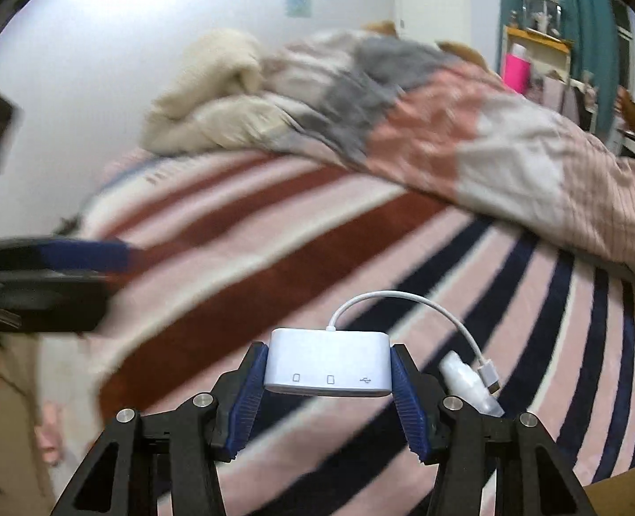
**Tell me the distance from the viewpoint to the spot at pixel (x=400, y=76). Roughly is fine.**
45 centimetres

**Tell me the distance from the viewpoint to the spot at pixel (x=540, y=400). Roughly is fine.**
14 centimetres

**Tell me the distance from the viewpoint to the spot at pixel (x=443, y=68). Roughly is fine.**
42 centimetres

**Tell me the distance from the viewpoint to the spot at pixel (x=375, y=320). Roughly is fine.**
22 centimetres

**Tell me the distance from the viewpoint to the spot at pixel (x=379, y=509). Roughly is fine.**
11 centimetres

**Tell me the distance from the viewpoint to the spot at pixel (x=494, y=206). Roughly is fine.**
31 centimetres

